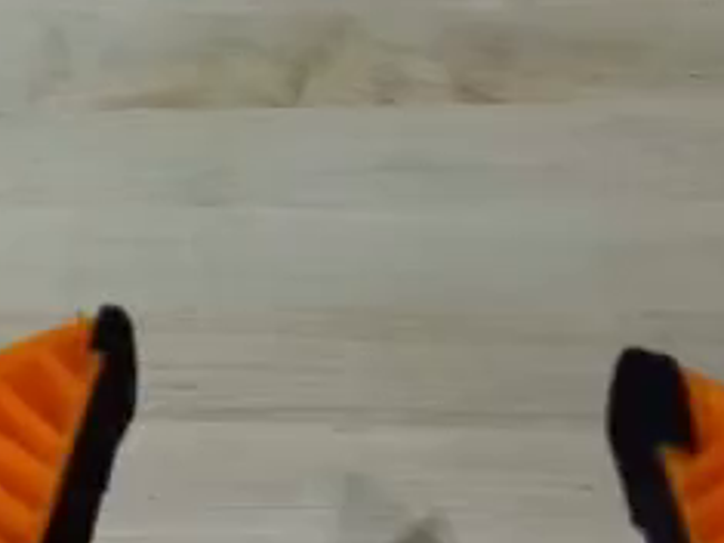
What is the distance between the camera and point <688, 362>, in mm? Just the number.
412

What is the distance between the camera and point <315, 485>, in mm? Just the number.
412

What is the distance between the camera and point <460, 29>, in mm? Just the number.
480

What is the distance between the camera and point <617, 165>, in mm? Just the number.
447

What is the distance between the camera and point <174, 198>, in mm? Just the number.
465

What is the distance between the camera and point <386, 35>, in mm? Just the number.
484

